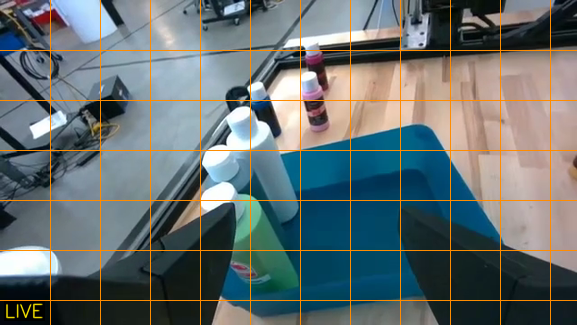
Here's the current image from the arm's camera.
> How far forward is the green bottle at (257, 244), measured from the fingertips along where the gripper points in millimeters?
About 102 mm
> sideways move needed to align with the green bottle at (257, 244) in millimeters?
Left 37 mm
